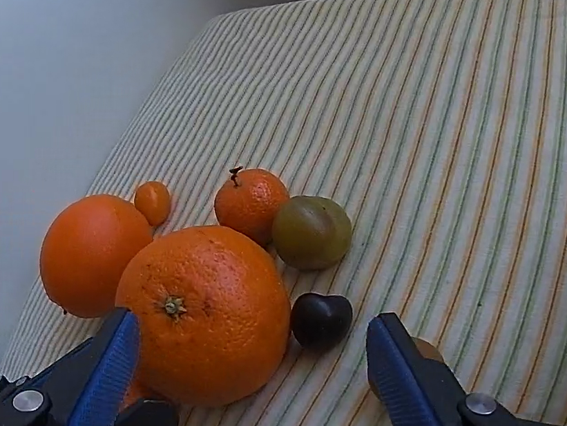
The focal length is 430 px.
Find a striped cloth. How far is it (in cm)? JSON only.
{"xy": [477, 128], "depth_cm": 17.0}
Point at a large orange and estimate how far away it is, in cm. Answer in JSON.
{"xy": [208, 301], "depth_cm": 14.5}
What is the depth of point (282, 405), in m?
0.159
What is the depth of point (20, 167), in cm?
31.9
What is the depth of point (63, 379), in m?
0.080
